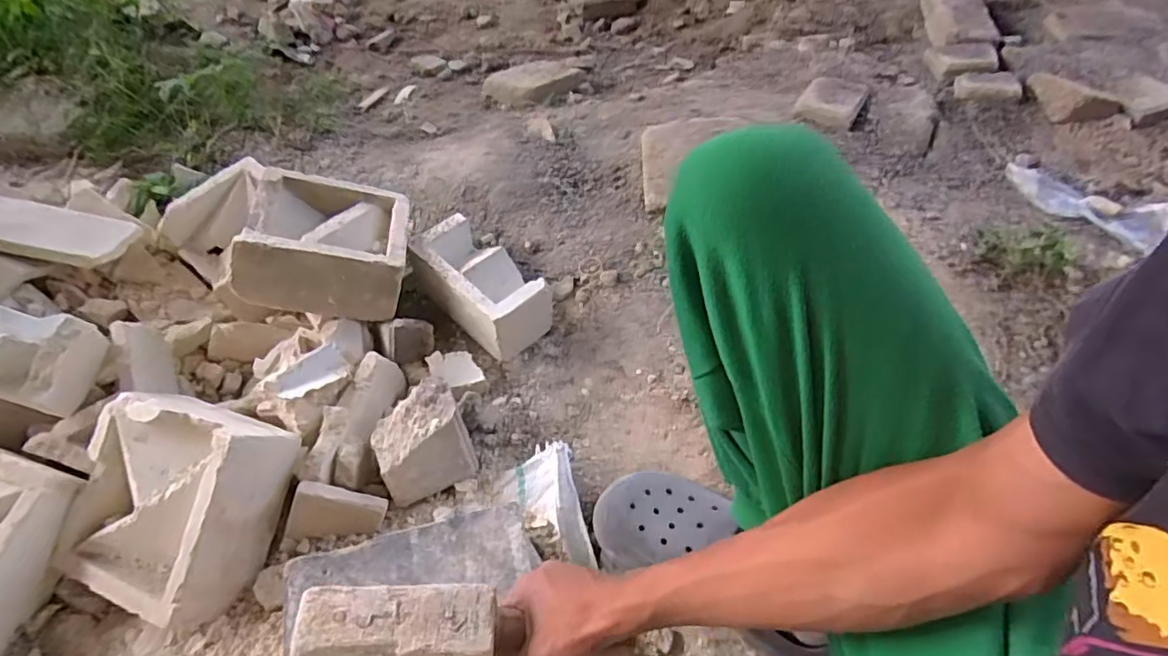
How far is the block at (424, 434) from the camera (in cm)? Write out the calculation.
Edge pixels: (411, 388), (458, 482)
Real size: about 12.7 cm
Apparent size = sqrt((458 - 411)^2 + (482 - 388)^2) = 105 px
Focal length: about 590 px
Distance from the camera = focal length * real size / apparent size = 590 * 12.7 / 105 = 71.4 cm
